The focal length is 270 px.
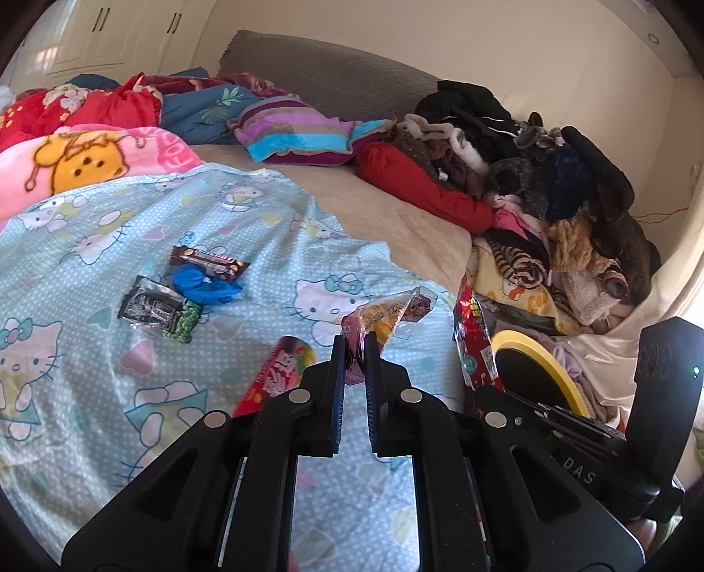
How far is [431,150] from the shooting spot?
0.853 metres

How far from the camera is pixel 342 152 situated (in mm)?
774

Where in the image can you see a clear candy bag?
(387, 315)

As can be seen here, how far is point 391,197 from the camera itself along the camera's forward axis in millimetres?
800

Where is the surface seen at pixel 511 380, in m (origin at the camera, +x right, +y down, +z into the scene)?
(0.269, 0.167, 0.374)

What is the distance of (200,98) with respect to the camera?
1.842ft

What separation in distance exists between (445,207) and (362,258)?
1.838ft

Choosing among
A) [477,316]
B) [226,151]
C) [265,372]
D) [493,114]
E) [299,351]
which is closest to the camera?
[477,316]

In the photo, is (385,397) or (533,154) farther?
(533,154)

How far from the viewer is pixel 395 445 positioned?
66mm

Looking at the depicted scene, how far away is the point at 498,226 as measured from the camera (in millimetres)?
878

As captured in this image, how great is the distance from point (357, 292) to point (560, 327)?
911 mm

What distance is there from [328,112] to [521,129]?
3.461ft

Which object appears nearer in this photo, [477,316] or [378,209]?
[477,316]

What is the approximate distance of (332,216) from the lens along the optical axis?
1.591ft

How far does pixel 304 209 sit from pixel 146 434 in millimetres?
403

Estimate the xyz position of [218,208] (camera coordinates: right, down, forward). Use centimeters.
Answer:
(-19.1, -10.3, 34.6)

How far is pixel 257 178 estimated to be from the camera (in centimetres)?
52.5
